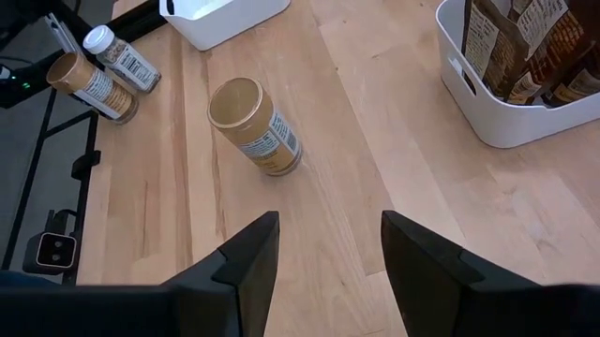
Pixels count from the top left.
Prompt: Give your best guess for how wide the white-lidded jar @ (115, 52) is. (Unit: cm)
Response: 4.7 centimetres.

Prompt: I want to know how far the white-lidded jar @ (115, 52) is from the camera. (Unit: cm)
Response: 45.1 centimetres.

